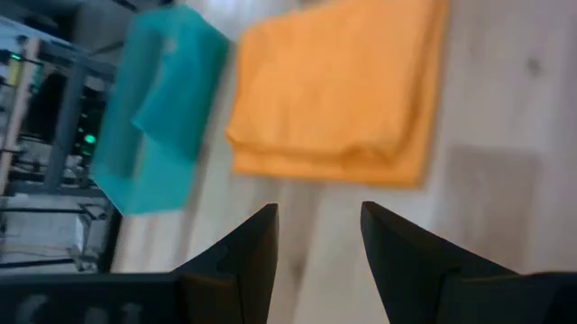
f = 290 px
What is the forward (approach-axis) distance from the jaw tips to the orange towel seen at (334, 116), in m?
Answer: 0.133
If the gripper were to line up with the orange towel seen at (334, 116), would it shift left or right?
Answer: right
